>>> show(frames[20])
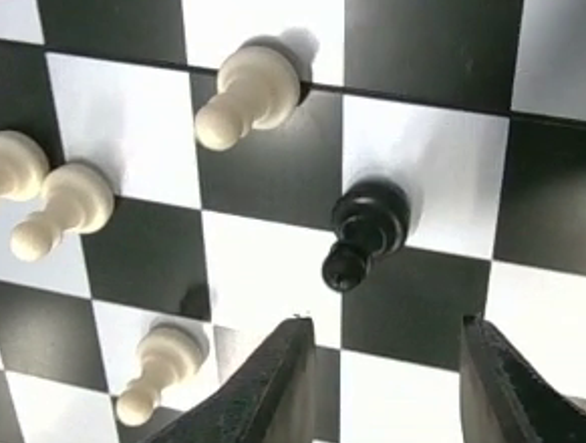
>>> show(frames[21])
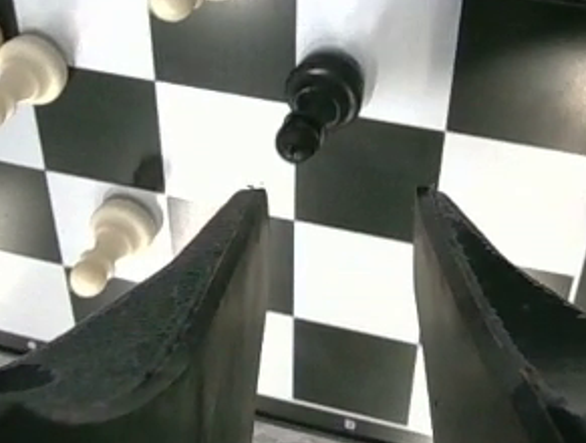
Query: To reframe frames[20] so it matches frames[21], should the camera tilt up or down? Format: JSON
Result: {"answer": "down"}
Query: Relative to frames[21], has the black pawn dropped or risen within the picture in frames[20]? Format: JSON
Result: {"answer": "dropped"}
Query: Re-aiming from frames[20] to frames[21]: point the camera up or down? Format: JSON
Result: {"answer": "down"}
